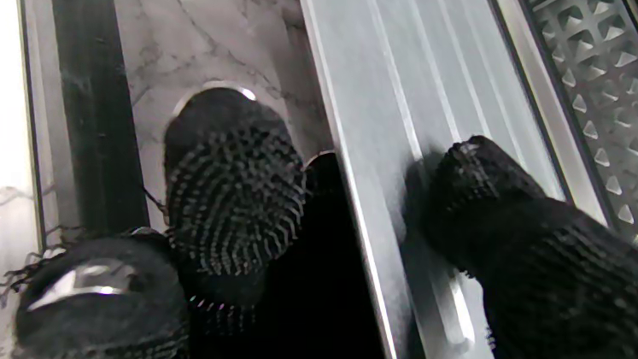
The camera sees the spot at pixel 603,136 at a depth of 0.313 metres.
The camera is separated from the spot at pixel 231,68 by 0.217 metres.
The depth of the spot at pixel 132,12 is 0.186 metres.
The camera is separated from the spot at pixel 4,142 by 0.136 metres.
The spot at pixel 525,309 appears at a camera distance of 0.069 metres.
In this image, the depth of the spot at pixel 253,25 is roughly 0.241 metres.
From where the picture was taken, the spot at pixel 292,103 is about 0.242 metres away.
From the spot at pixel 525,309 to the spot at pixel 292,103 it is 0.188 metres.
